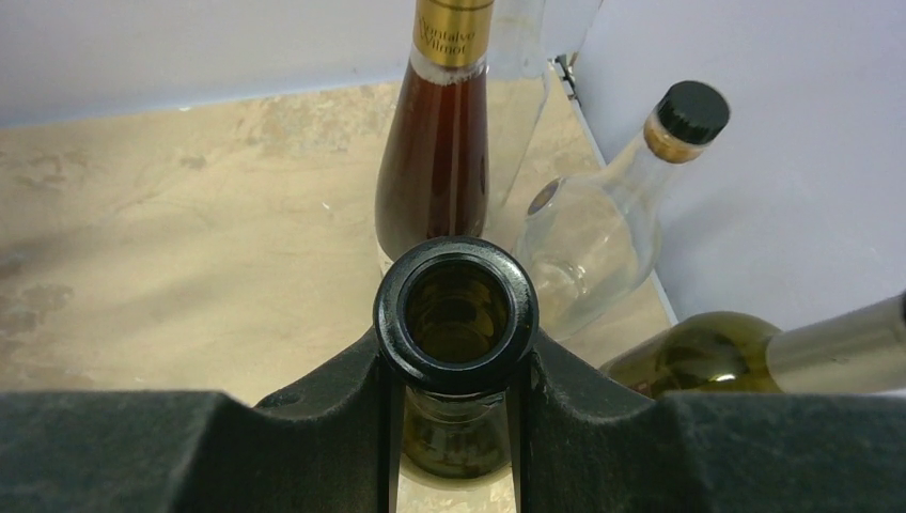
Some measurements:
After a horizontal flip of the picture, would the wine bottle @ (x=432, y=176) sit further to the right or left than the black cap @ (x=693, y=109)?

right

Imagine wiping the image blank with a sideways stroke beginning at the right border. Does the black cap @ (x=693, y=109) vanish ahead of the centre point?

yes

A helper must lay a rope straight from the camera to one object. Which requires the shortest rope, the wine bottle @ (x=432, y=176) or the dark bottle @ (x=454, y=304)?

the dark bottle

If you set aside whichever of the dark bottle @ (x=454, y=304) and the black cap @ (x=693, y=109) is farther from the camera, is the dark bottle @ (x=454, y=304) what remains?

yes

